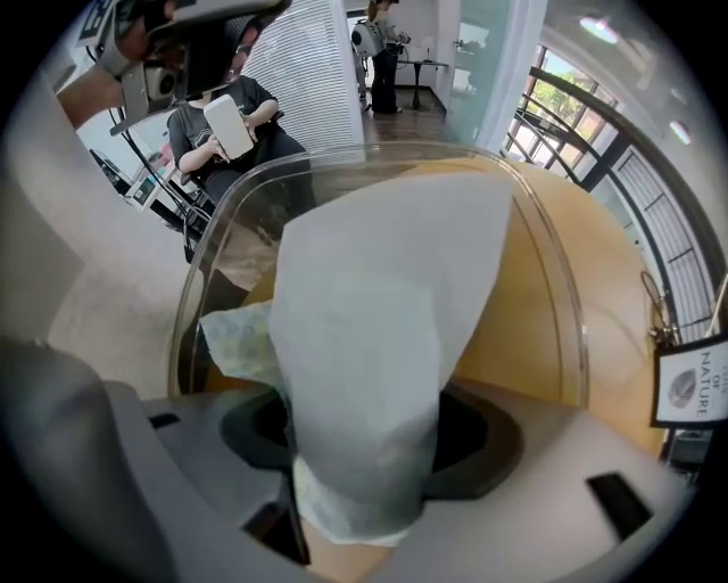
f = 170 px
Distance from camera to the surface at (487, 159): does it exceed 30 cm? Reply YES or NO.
NO
